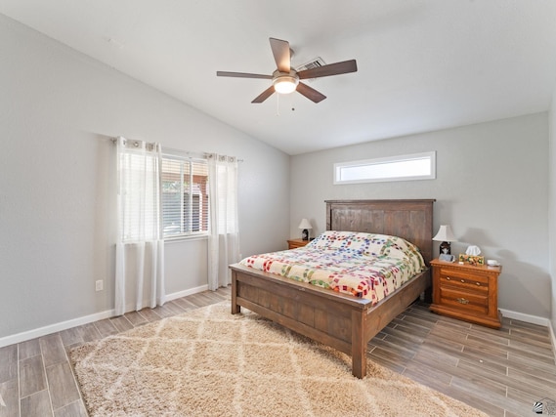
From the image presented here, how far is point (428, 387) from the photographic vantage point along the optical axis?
2.12 meters

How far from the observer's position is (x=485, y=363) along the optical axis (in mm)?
2444

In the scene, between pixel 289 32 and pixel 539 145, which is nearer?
pixel 289 32

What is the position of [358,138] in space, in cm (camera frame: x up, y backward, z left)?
(116, -452, -131)

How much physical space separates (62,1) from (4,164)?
166 cm

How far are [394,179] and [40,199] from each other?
15.3 ft

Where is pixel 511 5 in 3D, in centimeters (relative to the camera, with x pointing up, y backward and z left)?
(142, -197, -162)

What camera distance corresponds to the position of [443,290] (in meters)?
3.46

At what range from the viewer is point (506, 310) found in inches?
136

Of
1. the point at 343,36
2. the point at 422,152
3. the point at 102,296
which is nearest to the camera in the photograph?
the point at 343,36

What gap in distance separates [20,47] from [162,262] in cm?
282

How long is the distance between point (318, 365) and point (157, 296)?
2.40m

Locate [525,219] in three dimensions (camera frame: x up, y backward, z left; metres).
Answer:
(-0.13, -3.35, -2.92)

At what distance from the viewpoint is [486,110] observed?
10.9 ft

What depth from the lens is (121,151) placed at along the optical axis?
10.7 ft

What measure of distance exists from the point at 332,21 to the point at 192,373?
314cm

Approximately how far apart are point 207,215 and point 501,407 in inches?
151

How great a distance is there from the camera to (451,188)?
3851mm

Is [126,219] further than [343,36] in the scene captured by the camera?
Yes

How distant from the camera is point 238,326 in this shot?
3.02m

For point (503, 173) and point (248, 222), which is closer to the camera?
point (503, 173)

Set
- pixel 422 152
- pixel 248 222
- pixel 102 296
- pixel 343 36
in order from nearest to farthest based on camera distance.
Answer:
1. pixel 343 36
2. pixel 102 296
3. pixel 422 152
4. pixel 248 222

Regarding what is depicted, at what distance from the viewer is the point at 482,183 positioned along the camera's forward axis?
3626mm
